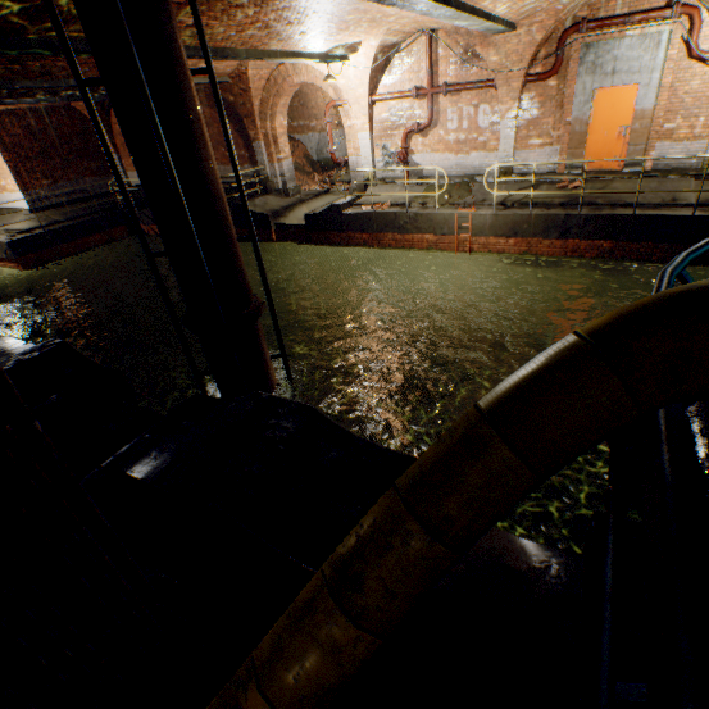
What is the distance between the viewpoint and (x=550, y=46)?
11.0 meters

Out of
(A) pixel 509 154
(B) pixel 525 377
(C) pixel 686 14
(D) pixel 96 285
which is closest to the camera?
(B) pixel 525 377

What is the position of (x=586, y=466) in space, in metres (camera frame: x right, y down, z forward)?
(5.97, 2.85, 10.25)

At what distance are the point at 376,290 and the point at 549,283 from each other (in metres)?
6.00

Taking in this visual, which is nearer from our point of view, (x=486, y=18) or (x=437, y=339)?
(x=486, y=18)

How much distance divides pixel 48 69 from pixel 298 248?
27.8 feet

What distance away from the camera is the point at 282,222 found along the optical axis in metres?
16.1

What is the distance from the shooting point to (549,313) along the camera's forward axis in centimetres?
1249

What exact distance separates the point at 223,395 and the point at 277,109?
13.5 meters

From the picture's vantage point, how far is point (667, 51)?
9.77m

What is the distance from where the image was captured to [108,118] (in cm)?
2053

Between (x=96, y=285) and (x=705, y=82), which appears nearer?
(x=705, y=82)

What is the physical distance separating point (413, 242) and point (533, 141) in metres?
4.70

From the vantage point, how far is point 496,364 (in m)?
13.5

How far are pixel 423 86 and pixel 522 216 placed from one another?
559 centimetres

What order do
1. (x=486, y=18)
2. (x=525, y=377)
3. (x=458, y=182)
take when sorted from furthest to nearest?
(x=458, y=182)
(x=486, y=18)
(x=525, y=377)

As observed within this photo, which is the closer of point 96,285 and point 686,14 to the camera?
point 686,14

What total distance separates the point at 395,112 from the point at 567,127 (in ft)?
18.2

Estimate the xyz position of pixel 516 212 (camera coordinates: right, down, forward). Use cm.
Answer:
(470, -414, 1163)

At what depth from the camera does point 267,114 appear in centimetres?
1621

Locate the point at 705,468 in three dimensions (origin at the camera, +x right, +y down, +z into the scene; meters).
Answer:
(1.36, 0.44, 1.52)

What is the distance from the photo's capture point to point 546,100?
11.6m

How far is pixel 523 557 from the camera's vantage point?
359 cm
